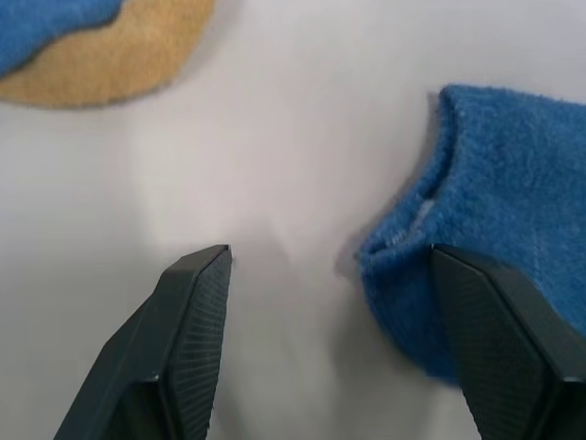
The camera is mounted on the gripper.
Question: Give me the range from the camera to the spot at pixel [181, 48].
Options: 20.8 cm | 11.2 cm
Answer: 11.2 cm

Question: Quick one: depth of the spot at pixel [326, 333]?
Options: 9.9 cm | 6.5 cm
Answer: 9.9 cm

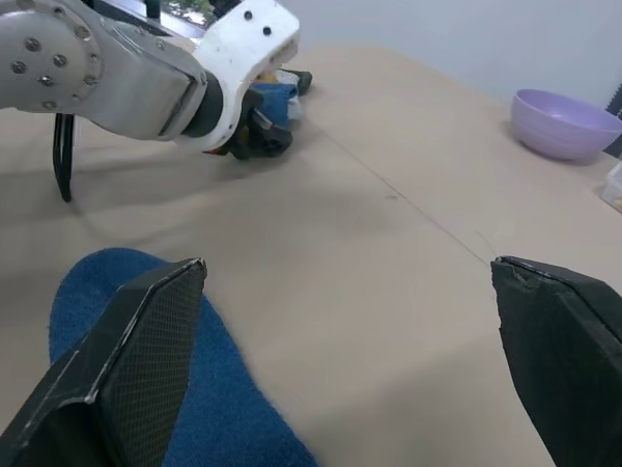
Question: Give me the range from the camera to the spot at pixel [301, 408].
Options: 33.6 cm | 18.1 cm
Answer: 18.1 cm

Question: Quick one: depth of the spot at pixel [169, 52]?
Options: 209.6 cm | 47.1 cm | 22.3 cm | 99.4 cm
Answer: 22.3 cm

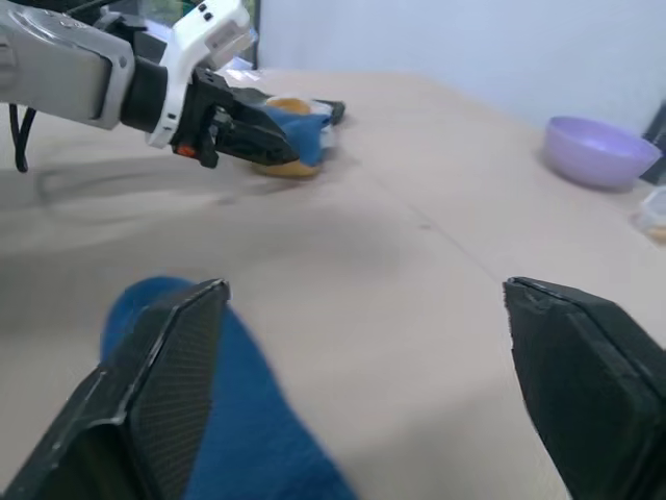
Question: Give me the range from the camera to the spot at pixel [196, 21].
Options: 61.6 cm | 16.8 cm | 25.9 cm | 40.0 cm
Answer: 25.9 cm

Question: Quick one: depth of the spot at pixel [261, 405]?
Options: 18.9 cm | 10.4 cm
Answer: 18.9 cm

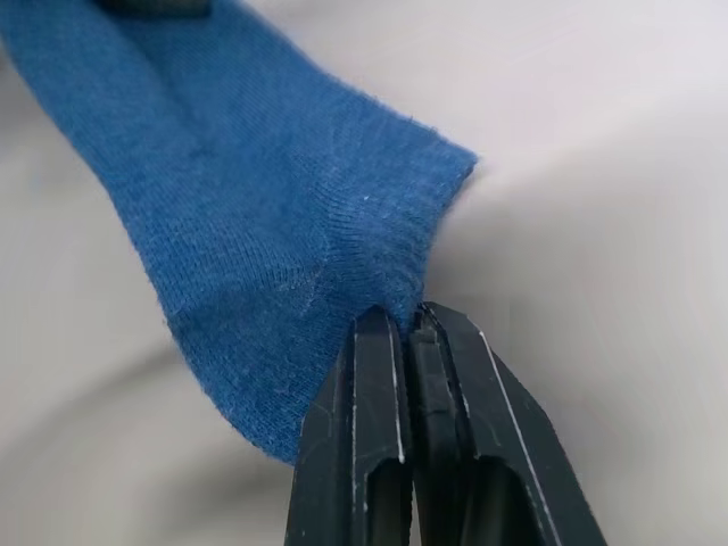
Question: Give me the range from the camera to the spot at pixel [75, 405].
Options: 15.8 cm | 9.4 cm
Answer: 9.4 cm

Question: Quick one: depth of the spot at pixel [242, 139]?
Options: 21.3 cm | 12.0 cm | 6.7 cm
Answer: 12.0 cm

